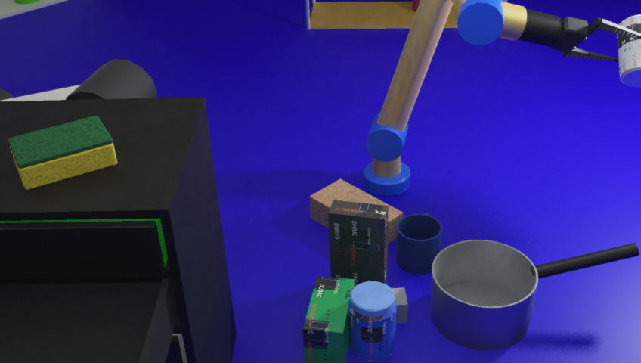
Input: Tell me if the sponge seen at <62, 152> is beyond 1.2 meters from the camera.
[A] No
[B] Yes
Output: [A] No
Input: What's the depth to the spot at <369, 341>?
[A] 2.4 meters
[B] 1.2 meters
Output: [B] 1.2 meters
Input: Depth of the jar seen at <372, 321> from the viewer?
[A] 2.3 meters
[B] 1.2 meters
[C] 9.5 meters
[D] 4.7 meters
Output: [B] 1.2 meters
